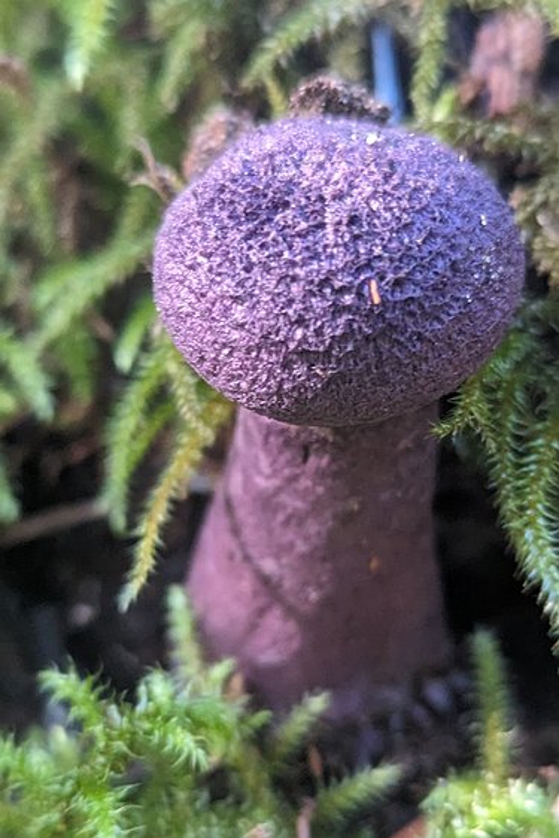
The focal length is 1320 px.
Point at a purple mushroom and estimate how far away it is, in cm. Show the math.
Pixel: (330, 389)
Opposite edges: (316, 685), (348, 121)
Size in the image = √((348 - 316)² + (685 - 121)²) = 565 px
Real size ≈ 4.8 cm
Depth = focal length · real size / size in the image = 1320 · 4.8 / 565 = 11.2 cm
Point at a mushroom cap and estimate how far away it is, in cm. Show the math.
Pixel: (339, 272)
Opposite edges: (157, 281), (523, 263)
Size in the image = √((523 - 157)² + (281 - 263)²) = 366 px
Real size ≈ 3.0 cm
Depth = focal length · real size / size in the image = 1320 · 3.0 / 366 = 10.8 cm
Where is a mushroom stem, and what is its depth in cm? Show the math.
Pixel: (322, 559)
Opposite edges: (313, 688), (334, 428)
Size in the image = √((334 - 313)² + (688 - 428)²) = 261 px
Real size ≈ 2.8 cm
Depth = focal length · real size / size in the image = 1320 · 2.8 / 261 = 14.2 cm
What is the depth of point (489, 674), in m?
0.147
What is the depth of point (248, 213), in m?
0.107
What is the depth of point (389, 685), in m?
0.153
